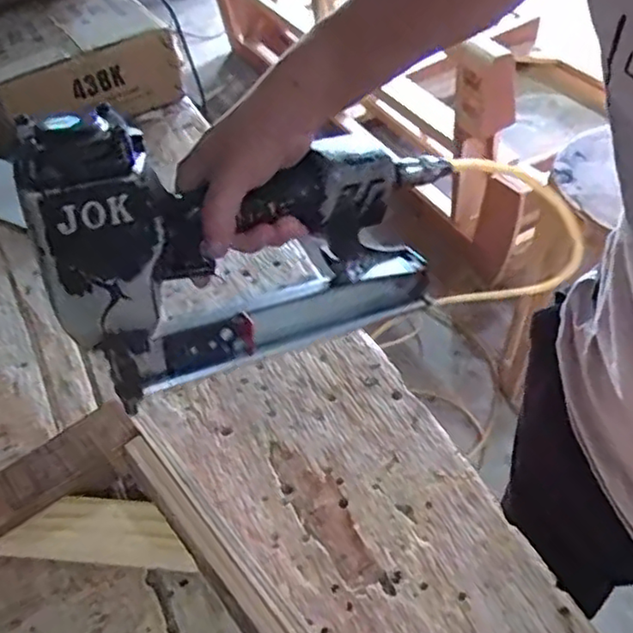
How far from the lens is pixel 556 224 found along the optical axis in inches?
44.87

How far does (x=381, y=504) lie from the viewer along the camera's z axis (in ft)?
1.645

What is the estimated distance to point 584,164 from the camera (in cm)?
105.3

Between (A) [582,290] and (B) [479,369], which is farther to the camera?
(B) [479,369]

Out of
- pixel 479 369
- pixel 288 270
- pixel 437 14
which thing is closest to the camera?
pixel 437 14

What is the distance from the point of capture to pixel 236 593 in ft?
1.407

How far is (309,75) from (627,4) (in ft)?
0.755

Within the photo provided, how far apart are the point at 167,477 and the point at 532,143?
6.844 ft

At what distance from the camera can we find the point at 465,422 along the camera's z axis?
1.427 metres

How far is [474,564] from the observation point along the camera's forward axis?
0.468 metres

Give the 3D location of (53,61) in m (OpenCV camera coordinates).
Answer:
(-0.336, -0.326, 0.793)

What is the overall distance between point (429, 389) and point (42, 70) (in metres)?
1.022

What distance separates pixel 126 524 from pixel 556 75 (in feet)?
7.199

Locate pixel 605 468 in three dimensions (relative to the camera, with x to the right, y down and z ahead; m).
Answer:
(0.198, 0.104, 0.450)

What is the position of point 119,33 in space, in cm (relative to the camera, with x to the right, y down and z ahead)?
(-30.1, -43.4, 95.0)

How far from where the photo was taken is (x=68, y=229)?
353 millimetres

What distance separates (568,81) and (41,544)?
2.268 metres

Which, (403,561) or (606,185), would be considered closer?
(403,561)

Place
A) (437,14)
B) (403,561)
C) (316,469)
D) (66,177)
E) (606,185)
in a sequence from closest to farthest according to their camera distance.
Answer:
1. (66,177)
2. (437,14)
3. (403,561)
4. (316,469)
5. (606,185)

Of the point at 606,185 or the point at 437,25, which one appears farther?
the point at 606,185

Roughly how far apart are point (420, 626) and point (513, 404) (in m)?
0.987

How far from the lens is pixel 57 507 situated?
47.8cm

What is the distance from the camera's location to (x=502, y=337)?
1.507 metres
